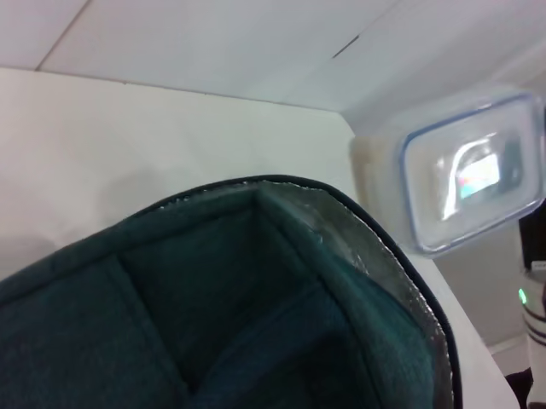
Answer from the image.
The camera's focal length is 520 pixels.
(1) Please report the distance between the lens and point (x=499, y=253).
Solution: Approximately 155.4 centimetres
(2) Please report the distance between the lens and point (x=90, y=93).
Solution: Approximately 46.7 centimetres
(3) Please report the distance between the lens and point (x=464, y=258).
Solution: Approximately 160.3 centimetres
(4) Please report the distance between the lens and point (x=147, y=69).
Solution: Approximately 50.5 centimetres
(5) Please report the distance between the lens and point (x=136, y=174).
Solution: Approximately 46.0 centimetres
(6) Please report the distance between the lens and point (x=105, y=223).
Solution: Approximately 40.5 centimetres
